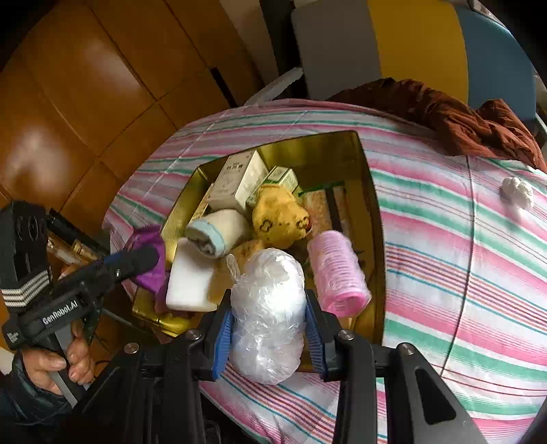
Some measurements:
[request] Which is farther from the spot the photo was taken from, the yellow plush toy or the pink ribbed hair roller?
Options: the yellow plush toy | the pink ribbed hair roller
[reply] the yellow plush toy
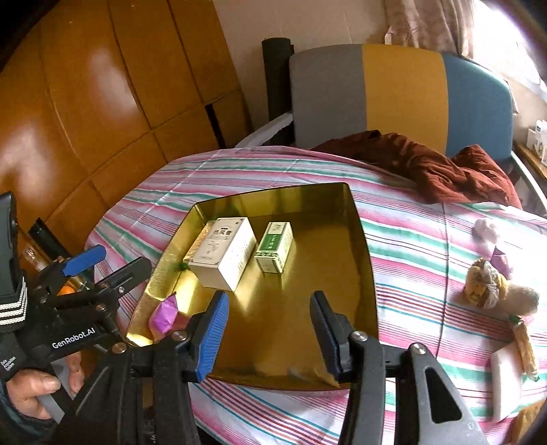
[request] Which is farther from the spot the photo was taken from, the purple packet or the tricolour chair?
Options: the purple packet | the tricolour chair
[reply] the tricolour chair
